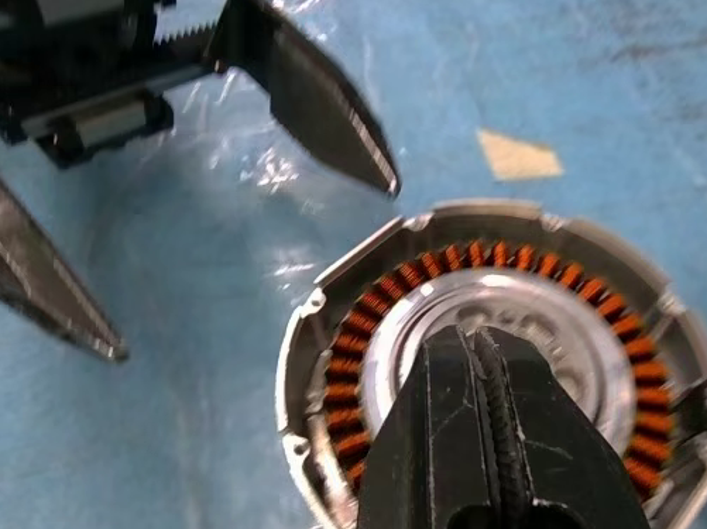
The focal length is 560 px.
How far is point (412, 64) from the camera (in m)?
0.234
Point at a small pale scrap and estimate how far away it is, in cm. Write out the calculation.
Location: (517, 161)
Opposite edges: (484, 152), (562, 174)
Span in the image = √((562 − 484)² + (174 − 152)²) = 81 px
True span ≈ 2.9 cm
Distance = focal length × true span ÷ span in the image = 560 × 2.9 ÷ 81 = 20.0 cm
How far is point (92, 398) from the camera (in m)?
0.154
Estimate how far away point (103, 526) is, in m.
0.136
